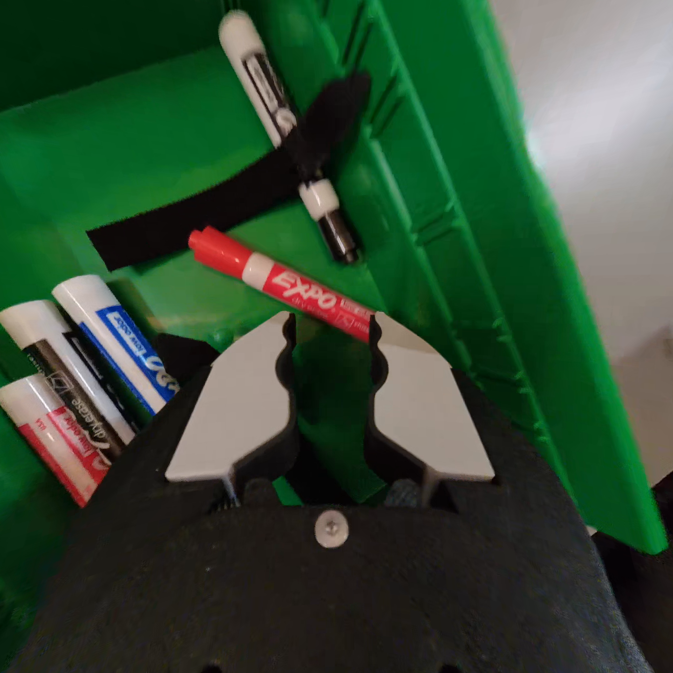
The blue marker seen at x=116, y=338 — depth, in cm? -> 12.5cm
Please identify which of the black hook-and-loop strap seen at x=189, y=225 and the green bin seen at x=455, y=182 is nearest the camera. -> The green bin
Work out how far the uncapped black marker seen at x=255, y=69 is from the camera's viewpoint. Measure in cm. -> 13.4cm
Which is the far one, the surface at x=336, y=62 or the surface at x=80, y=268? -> The surface at x=80, y=268
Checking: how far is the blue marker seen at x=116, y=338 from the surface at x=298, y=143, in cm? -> 12.2cm
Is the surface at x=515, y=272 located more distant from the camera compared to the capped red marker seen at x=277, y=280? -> Nope
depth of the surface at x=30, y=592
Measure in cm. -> 10.3cm
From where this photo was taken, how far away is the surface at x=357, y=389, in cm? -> 17.5cm
